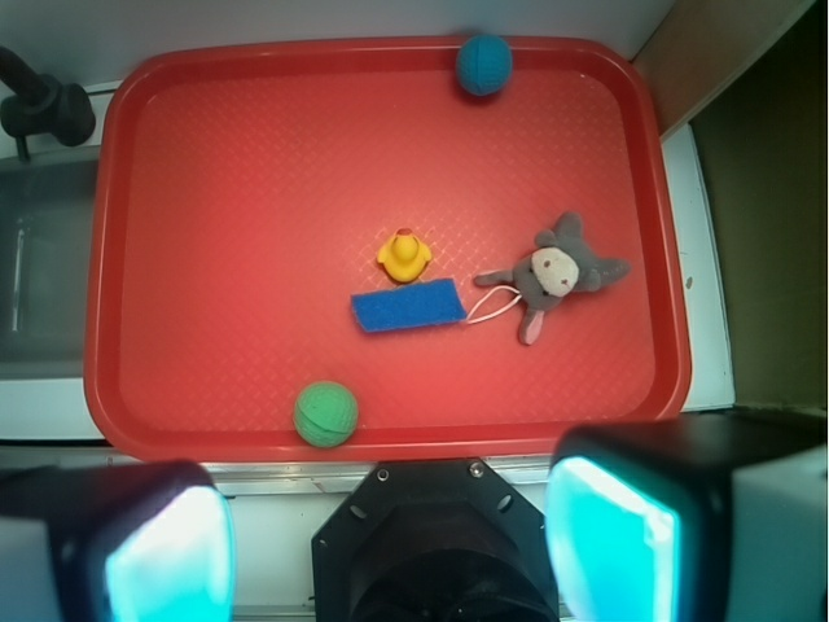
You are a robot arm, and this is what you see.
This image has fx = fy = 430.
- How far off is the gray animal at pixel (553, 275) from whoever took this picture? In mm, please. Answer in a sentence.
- Looking through the camera, the gray animal at pixel (553, 275) is about 267mm away.
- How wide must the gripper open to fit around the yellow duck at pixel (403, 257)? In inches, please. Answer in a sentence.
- Side to side, the width of the yellow duck at pixel (403, 257) is about 1.2in.
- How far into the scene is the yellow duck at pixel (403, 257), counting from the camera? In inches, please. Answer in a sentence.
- The depth of the yellow duck at pixel (403, 257) is 11.3in.
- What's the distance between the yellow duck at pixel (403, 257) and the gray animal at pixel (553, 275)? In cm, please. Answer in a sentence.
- The vector from the yellow duck at pixel (403, 257) to the gray animal at pixel (553, 275) has a length of 9.7cm.
